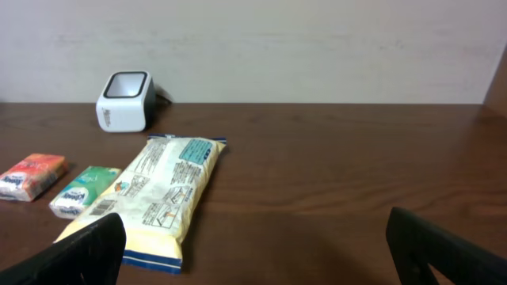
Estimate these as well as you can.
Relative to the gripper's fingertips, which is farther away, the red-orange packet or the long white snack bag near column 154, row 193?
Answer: The red-orange packet.
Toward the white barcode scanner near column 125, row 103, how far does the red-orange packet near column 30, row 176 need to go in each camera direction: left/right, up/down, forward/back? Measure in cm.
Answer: Right: 5.9cm, up: 11.6cm and forward: 13.4cm.
